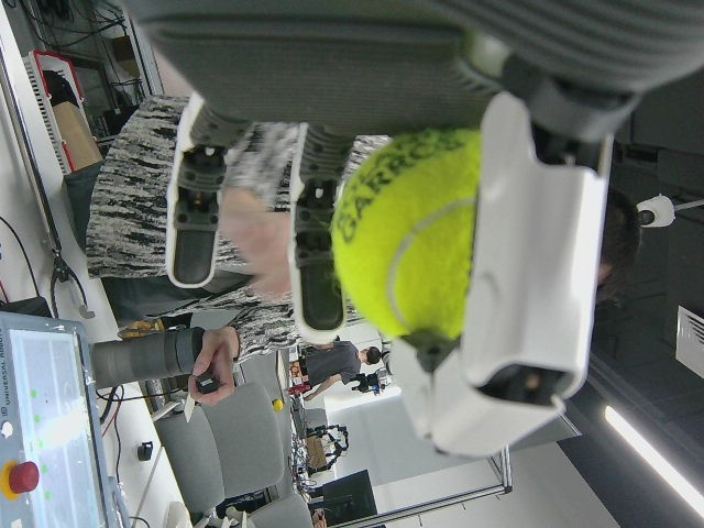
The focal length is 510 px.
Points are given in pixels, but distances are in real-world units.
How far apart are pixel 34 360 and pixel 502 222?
2.285 feet

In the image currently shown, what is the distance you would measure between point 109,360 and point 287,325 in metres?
0.388

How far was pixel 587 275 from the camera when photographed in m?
0.072

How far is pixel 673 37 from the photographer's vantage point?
0.185ft

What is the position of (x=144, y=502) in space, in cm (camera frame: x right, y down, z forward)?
(-43.5, 50.0, 105.6)

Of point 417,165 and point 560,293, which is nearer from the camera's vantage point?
point 560,293

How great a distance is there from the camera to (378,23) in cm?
7.5

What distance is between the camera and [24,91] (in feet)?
3.156

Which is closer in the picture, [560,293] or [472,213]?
[560,293]

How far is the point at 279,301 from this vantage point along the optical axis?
1.081m

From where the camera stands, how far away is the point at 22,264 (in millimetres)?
835

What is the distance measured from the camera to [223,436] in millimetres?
2164

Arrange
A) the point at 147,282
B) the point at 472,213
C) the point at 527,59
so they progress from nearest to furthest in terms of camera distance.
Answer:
the point at 527,59
the point at 472,213
the point at 147,282

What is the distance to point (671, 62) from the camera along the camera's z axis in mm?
59

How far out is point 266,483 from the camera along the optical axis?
2.197 m

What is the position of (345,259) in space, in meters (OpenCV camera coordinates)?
(-0.002, -0.001, 0.110)

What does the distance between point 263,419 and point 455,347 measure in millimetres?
2253

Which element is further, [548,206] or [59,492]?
[59,492]

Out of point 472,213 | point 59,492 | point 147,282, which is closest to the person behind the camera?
point 472,213

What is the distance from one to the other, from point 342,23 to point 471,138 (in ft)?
0.116

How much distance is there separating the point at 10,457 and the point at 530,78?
0.642 metres

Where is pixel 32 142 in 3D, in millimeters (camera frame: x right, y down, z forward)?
(-596, -222, 941)

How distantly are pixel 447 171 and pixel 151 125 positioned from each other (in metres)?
0.987
